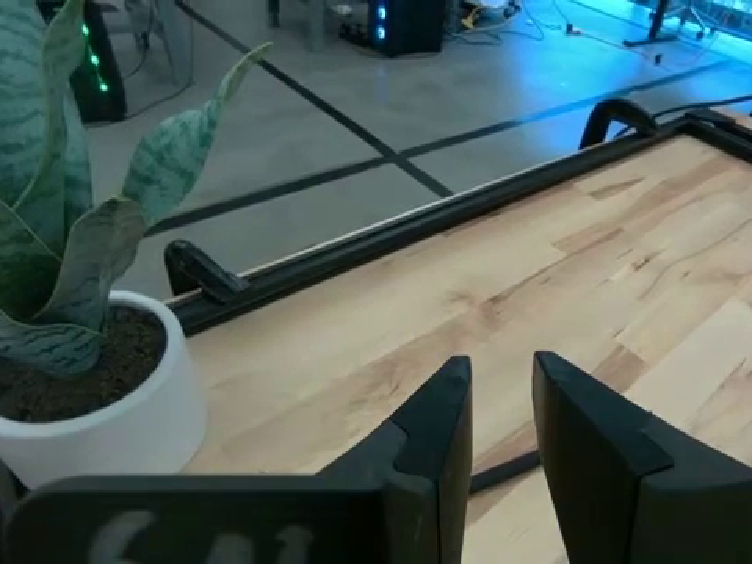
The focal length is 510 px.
Gripper-frame vertical error to the potted plant near (80,400)? Report lengths in m.
down 0.077
Forward gap along the gripper's pointing direction between gripper tips and the potted plant near (80,400)? Report lengths in m.
0.109
The potted plant near (80,400), left or right of the fingertips, and how much? Report lengths in m.
left 0.187
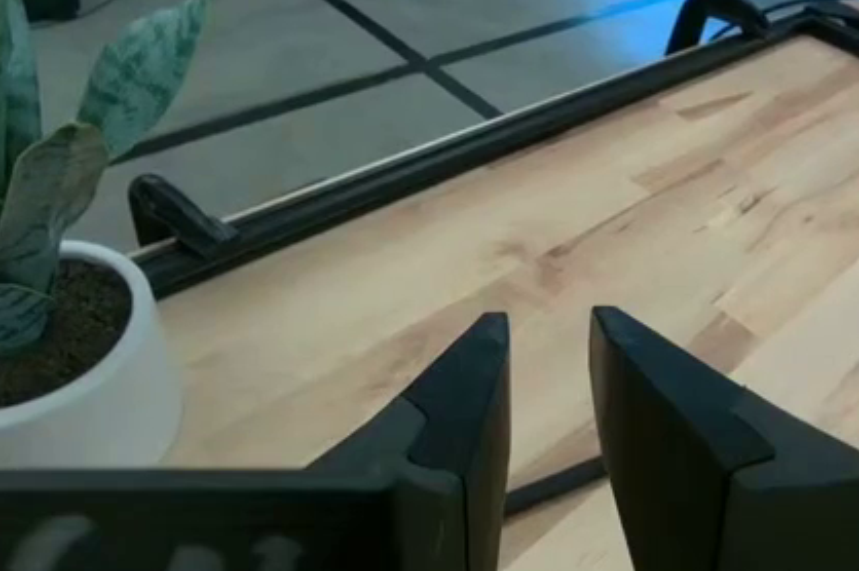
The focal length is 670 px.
Gripper-frame vertical error to the potted plant near (19,370)? Report lengths in m.
down 0.081
Forward gap along the gripper's pointing direction between gripper tips and the potted plant near (19,370)? Report lengths in m.
0.115
The potted plant near (19,370), left or right of the fingertips, and how much? Report lengths in m.
left 0.184
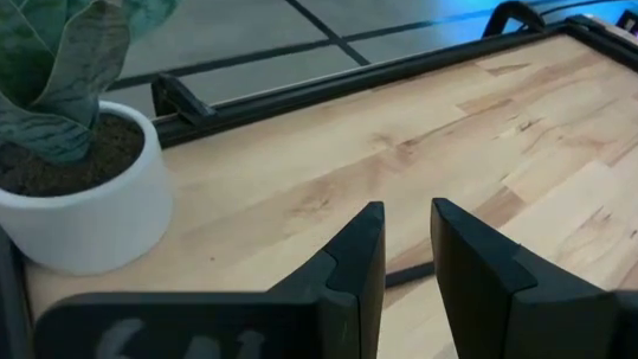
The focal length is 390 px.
Forward gap along the gripper's pointing direction between gripper tips and the potted plant near (81,197)? Report lengths in m.
0.092
The potted plant near (81,197), left or right of the fingertips, and how much? Report lengths in m.
left 0.171
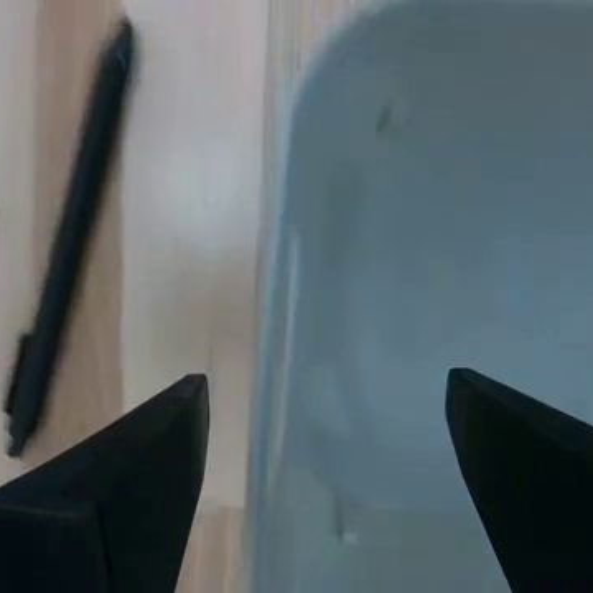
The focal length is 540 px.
Forward gap along the gripper's pointing direction between gripper tips and the black pen near (42,343)? Report lengths in m.
0.065
The black pen near (42,343), left or right of the fingertips, and how much? Report lengths in m.
left 0.088
